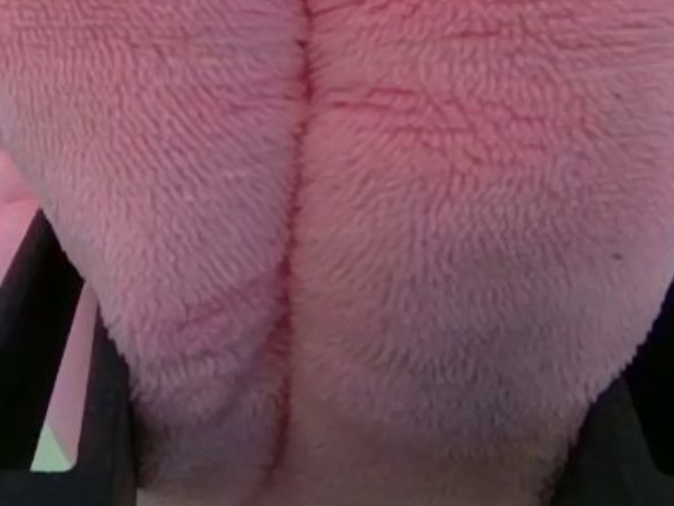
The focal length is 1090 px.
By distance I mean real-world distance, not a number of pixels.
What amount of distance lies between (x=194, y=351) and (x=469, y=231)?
0.077ft

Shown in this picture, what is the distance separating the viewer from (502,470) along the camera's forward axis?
0.091 m

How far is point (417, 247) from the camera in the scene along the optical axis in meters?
0.076

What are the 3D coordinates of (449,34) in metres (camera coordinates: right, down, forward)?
(0.007, -0.014, 0.069)

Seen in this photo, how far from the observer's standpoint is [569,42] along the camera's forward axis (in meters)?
0.069

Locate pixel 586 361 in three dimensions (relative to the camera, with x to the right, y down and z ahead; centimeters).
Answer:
(1.8, 0.8, 8.3)

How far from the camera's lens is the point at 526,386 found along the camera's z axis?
84 mm

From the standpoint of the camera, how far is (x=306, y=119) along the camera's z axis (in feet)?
0.245

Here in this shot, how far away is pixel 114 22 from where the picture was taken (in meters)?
0.069

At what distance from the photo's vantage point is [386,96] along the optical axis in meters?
0.072

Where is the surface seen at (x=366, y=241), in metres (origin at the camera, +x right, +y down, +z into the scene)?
(0.002, -0.001, 0.076)

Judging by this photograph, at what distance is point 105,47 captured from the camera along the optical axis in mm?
70

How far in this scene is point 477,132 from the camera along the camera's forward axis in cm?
7.1
